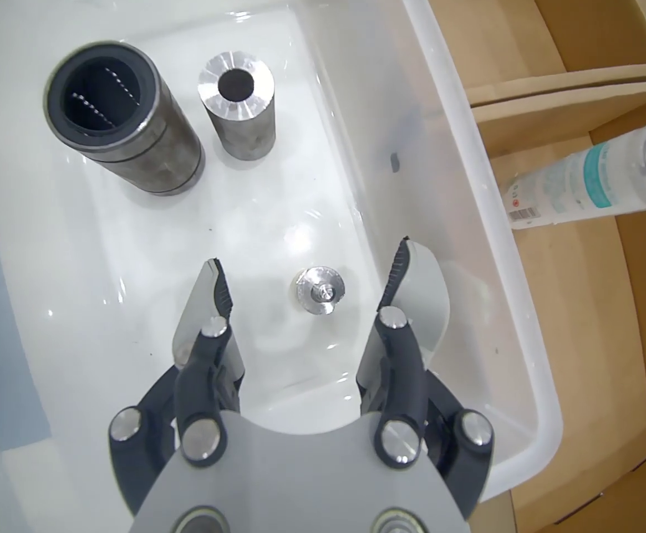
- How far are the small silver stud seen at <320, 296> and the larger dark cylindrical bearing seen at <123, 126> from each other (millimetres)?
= 116
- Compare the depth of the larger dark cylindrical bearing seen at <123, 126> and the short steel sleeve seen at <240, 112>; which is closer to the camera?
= larger dark cylindrical bearing
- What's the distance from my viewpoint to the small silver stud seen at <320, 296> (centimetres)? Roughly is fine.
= 14
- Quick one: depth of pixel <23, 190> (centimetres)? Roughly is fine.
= 15
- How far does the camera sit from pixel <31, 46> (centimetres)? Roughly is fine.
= 13
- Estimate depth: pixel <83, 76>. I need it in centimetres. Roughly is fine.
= 10
